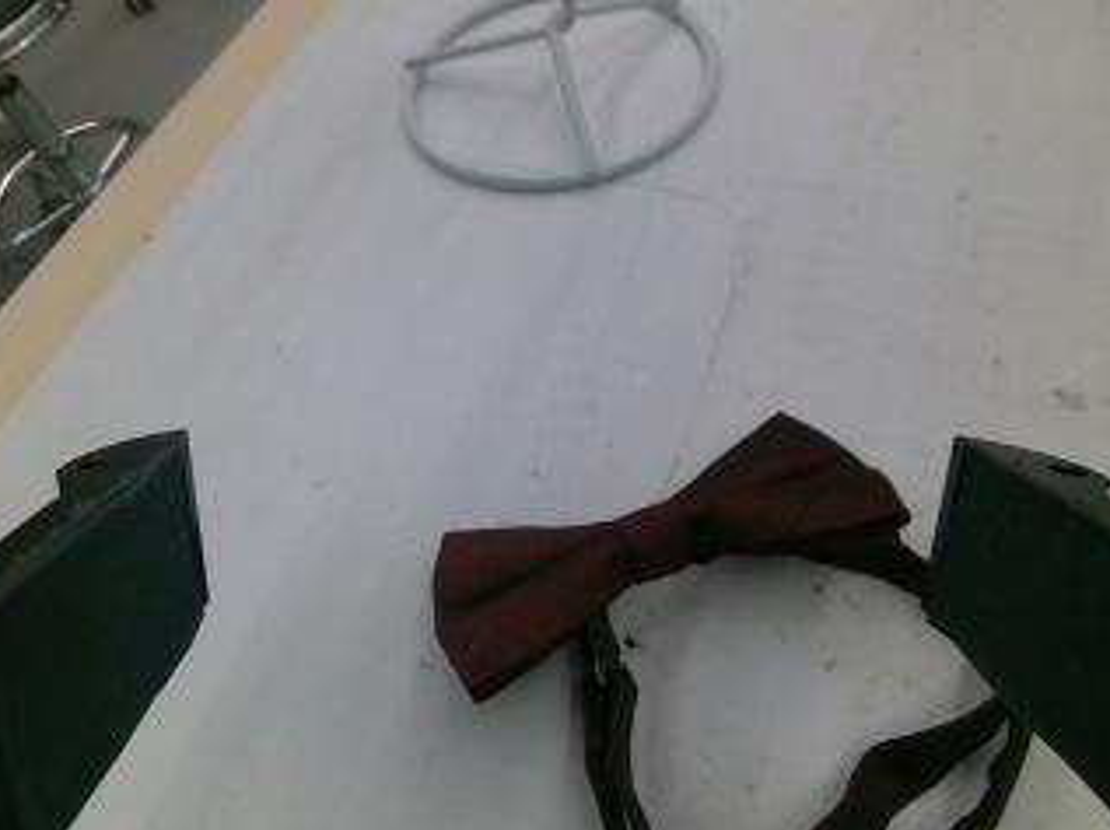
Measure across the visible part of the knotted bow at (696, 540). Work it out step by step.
True size ~ 11.7 cm
Opposite edges: (434, 604), (894, 493)
Size in pixels = sqrt((894 - 434)**2 + (604 - 493)**2) = 473 px
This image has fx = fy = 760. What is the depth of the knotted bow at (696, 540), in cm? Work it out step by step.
Depth = focal length * true size / size in pixels = 760 * 11.7 / 473 = 18.8 cm
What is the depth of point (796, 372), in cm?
23.8
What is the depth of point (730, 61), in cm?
31.8
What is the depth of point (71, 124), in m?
1.46
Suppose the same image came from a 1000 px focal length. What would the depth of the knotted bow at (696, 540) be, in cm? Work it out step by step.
Depth = focal length * true size / size in pixels = 1000 * 11.7 / 473 = 24.7 cm
